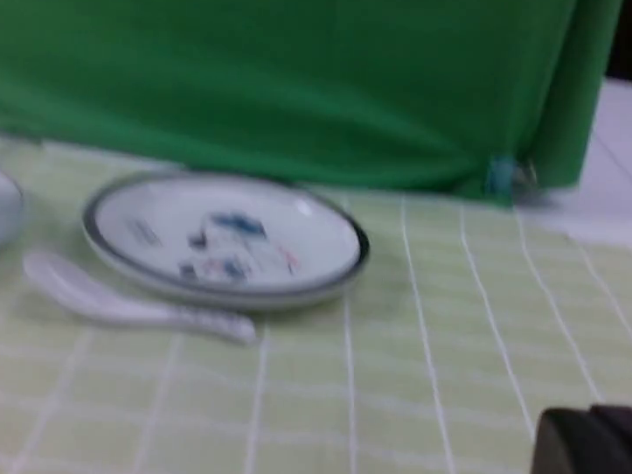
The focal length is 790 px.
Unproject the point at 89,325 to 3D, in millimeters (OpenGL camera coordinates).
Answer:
(-121, -48, -422)

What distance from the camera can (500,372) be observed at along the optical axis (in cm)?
44.4

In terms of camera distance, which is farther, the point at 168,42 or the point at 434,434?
the point at 168,42

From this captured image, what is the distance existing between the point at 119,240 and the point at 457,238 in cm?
25.5

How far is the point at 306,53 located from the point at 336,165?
93mm

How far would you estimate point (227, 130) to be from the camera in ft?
2.13

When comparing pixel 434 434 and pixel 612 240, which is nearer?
pixel 434 434

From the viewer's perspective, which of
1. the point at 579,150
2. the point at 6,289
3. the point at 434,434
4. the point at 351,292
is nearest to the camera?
the point at 434,434

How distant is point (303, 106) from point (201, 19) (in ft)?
0.34

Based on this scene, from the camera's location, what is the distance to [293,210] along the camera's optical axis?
57.5 cm

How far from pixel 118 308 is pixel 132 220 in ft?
0.35

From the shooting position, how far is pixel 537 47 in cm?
61.6

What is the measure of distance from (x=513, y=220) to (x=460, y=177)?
2.18 inches

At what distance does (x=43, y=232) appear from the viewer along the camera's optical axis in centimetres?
50.9

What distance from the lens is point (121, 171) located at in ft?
2.03

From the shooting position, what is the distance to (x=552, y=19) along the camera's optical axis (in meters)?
0.61

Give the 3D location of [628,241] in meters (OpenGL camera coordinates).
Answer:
(0.253, -0.004, -0.648)

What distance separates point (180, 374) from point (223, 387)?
23 millimetres

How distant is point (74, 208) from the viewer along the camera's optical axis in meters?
0.55

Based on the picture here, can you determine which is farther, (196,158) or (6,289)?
(196,158)

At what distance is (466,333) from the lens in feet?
1.56

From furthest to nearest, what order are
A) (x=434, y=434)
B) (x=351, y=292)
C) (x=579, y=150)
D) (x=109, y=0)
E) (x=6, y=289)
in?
(x=579, y=150) > (x=109, y=0) > (x=351, y=292) > (x=6, y=289) > (x=434, y=434)

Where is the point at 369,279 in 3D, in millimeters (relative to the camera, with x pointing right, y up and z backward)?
(35, -28, -521)
